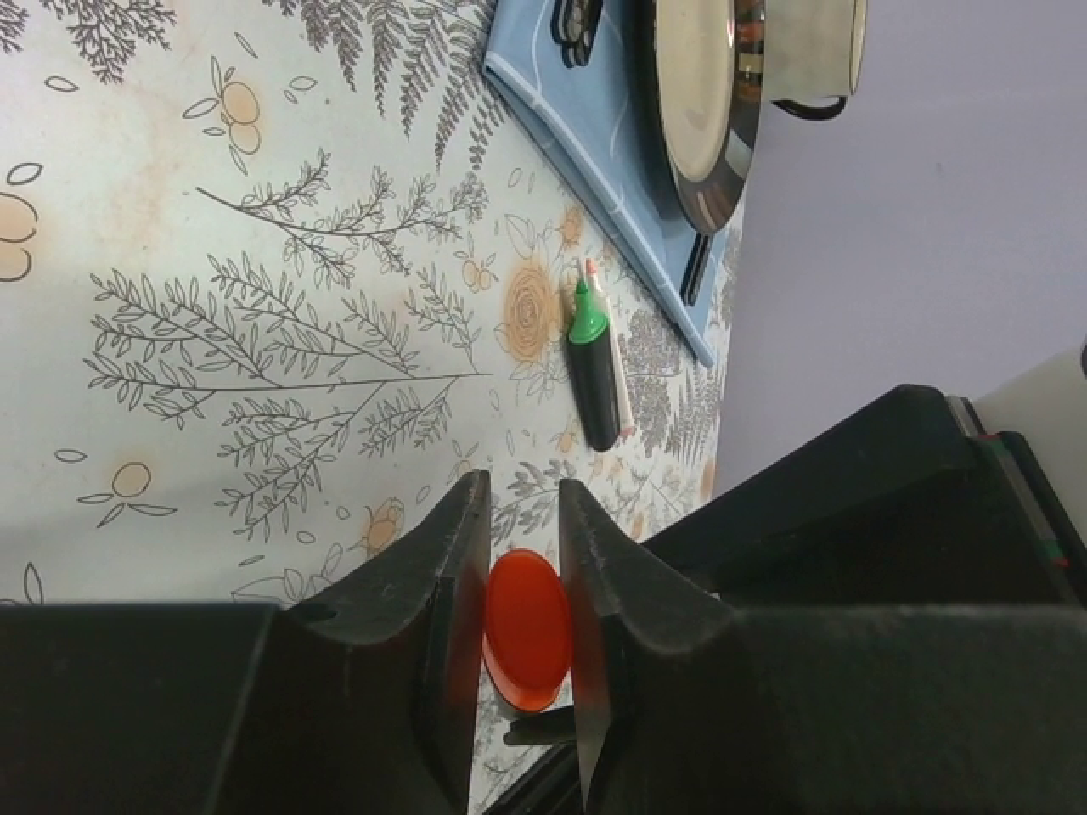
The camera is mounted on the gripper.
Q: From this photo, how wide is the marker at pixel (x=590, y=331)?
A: 2.2 cm
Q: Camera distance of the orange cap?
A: 11.9 cm
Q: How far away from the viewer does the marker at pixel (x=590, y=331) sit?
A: 31.9 cm
